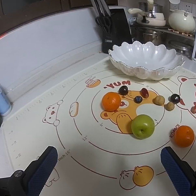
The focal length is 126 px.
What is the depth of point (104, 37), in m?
0.540
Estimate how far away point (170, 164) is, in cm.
8.7
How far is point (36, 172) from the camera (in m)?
0.069
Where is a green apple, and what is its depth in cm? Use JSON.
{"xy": [143, 126], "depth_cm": 23.2}
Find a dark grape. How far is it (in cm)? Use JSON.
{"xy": [123, 90], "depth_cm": 34.3}
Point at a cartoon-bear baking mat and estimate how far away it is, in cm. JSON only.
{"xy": [90, 192], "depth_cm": 18.7}
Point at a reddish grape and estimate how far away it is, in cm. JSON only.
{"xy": [144, 92], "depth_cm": 33.5}
